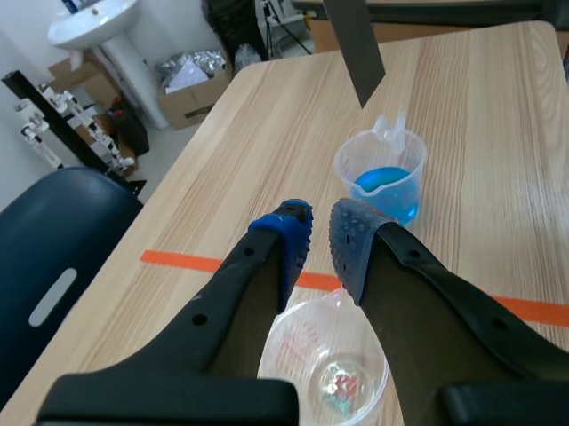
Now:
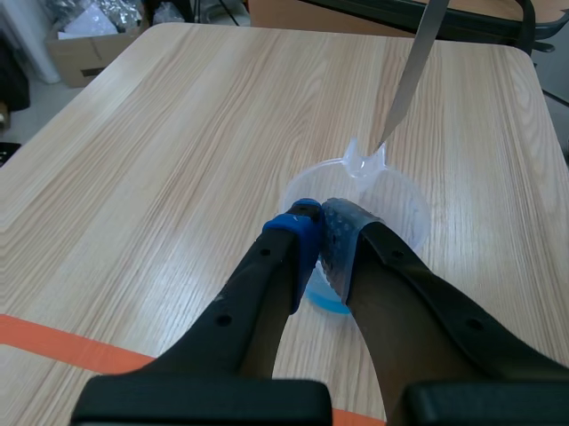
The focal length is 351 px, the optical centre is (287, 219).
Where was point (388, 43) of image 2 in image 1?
[423, 42]
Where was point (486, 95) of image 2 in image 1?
[507, 67]
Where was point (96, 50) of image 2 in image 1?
[193, 95]
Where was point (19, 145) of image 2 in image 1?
[146, 181]
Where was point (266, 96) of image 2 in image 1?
[327, 103]
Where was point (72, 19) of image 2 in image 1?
[174, 76]
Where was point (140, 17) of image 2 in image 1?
[224, 61]
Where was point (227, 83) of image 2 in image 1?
[298, 99]
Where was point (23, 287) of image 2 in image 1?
[190, 240]
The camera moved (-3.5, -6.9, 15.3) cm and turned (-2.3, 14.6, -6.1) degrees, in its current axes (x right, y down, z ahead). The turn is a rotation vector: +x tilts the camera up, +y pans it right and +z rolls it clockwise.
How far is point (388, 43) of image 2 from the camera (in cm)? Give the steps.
Same point in image 1: (423, 42)
Lens distortion: small
Corrected for the turn = (423, 42) rotated by (2.3, -14.6, 6.1) degrees = (347, 47)
Shift in x = 347 - 388 = -41 px
Pixels from centre = 347 - 287 = 60 px
Depth = (focal length × move right - pixels from centre × move ahead) / shift = (351 × (-3.5) - 60 × 15.3) / (-41) = (-1228.5 - 918) / (-41) = -2146.5 / (-41) = 52.4 cm
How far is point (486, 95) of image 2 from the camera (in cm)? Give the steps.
Same point in image 1: (507, 67)
Lens distortion: small
Corrected for the turn = (507, 67) rotated by (2.3, -14.6, 6.1) degrees = (413, 87)
Shift in x = 413 - 486 = -73 px
Pixels from centre = 413 - 287 = 126 px
Depth = (focal length × move right - pixels from centre × move ahead) / shift = (351 × (-3.5) - 126 × 15.3) / (-73) = (-1228.5 - 1927.8) / (-73) = -3156.3 / (-73) = 43.2 cm
